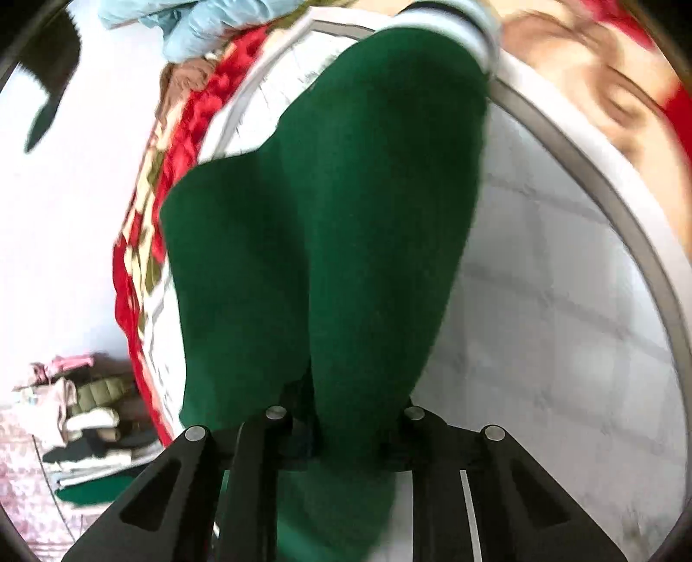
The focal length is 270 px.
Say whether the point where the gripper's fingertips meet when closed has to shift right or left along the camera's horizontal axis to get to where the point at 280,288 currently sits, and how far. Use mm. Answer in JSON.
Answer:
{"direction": "left", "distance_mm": 38}

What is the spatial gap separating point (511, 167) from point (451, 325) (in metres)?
0.083

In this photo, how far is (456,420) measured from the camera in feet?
0.393

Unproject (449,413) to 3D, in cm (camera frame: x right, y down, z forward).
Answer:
(5.5, 6.4, 12.2)

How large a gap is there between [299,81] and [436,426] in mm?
248

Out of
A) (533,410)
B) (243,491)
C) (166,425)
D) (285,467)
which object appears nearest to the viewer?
(243,491)

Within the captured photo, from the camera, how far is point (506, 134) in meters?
0.095

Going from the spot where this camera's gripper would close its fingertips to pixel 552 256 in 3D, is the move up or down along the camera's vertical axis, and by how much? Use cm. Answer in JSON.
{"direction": "up", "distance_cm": 5.2}

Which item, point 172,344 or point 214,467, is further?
point 172,344

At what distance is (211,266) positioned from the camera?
15.1cm

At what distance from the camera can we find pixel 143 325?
1.663ft

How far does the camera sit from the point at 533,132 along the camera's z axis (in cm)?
8.7

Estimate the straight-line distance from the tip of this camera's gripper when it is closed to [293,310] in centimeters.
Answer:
4.3

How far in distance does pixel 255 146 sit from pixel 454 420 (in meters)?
0.258

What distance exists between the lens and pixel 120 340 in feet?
3.931

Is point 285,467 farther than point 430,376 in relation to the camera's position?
No

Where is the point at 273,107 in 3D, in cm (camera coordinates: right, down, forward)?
(-6.4, -16.4, 18.9)

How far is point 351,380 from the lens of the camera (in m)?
0.076

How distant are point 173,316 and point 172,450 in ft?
1.221

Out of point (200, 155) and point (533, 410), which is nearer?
point (533, 410)

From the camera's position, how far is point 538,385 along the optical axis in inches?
3.73

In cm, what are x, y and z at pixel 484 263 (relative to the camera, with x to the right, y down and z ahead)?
(6.4, -1.3, 11.0)

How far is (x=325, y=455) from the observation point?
79mm

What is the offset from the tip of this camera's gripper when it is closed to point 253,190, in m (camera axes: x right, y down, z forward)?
(-0.059, -0.100, 0.024)

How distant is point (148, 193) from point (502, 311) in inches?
27.21

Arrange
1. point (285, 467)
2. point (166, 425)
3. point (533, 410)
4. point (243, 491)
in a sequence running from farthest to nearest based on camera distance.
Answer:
point (166, 425)
point (533, 410)
point (285, 467)
point (243, 491)

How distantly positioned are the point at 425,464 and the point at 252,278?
0.437 feet
